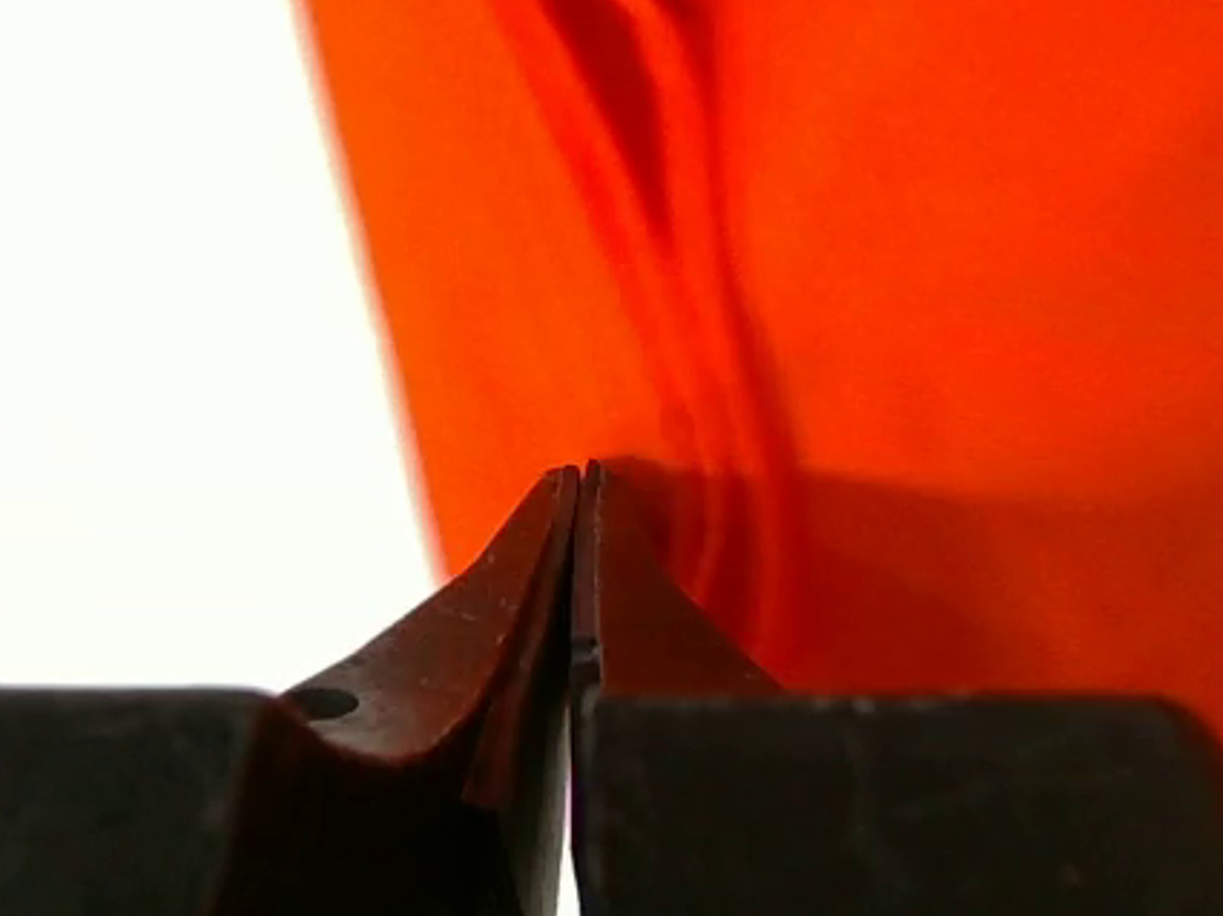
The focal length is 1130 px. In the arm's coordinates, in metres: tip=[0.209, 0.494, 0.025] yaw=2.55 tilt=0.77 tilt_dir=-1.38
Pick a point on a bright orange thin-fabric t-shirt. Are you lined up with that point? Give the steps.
Bright orange thin-fabric t-shirt: pixel (934, 116)
Where the gripper would land if lowered straight down: (625, 475)
Error right in the picture ≈ 0.040 m
Error up in the picture ≈ 0.052 m
Picture right, in the arm's axes = (cos(yaw), sin(yaw)) = (cos(2.55), sin(2.55)) = (-0.830, 0.558)
Picture up, in the arm's axes = (-sin(yaw), cos(yaw)) = (-0.558, -0.830)
Move = error right × picture right + error up × picture up = 0.040 × (-0.830, 0.558) + 0.052 × (-0.558, -0.830) = (-0.062, -0.021) m
Target = tip + move = (0.209, 0.494) + (-0.062, -0.021) = (0.147, 0.473) m
Length of the move = √((-0.062)² + (-0.021)²) = 0.065 m
Lined up (within 0.02 m)? 0.065 ≥ 0.02, so no
